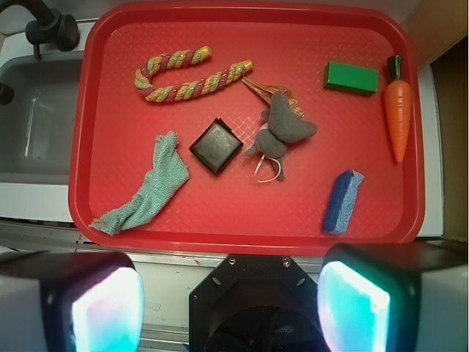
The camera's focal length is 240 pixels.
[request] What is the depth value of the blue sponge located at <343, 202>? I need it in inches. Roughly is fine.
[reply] ~10 inches.
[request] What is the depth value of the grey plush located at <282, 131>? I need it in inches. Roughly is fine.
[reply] ~10 inches.
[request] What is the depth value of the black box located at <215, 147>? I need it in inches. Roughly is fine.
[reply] ~10 inches.
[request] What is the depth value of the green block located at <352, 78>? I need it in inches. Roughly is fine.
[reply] ~11 inches.
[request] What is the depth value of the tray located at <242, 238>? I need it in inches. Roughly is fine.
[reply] ~11 inches.
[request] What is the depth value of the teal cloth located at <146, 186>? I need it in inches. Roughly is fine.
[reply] ~11 inches.
